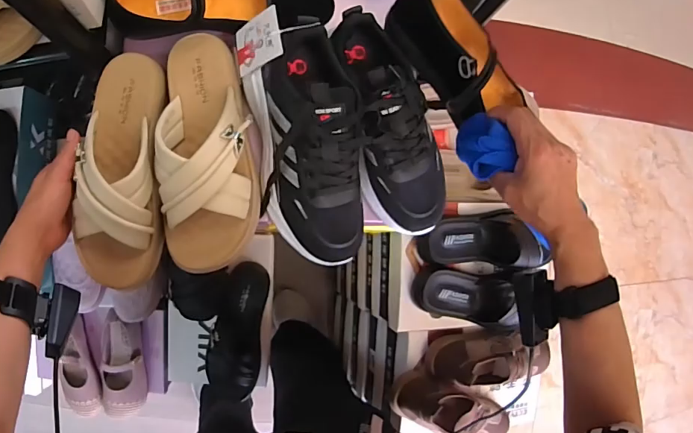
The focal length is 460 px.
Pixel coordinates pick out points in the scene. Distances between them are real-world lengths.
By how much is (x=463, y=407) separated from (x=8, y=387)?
0.605 meters

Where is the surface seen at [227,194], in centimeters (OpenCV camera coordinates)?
(-11.3, -2.1, 42.8)

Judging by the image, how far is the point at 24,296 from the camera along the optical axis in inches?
12.88

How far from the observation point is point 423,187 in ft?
1.614

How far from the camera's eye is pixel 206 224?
43.9 centimetres

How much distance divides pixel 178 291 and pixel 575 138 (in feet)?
4.684

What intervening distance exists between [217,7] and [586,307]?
48.1 centimetres

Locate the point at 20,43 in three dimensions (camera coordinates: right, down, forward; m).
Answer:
(-0.333, -0.192, 0.370)

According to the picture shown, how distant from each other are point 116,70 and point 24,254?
0.218m

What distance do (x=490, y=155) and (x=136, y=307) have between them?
53.7cm

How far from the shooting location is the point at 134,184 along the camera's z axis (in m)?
0.382

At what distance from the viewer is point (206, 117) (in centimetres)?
44.6

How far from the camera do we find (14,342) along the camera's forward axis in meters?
0.300

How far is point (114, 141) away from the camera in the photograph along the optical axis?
42.7 cm

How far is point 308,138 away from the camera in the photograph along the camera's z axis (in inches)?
16.13

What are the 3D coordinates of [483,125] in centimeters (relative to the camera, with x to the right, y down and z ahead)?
(12.9, -8.3, 40.7)

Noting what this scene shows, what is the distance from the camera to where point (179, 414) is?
1114 millimetres
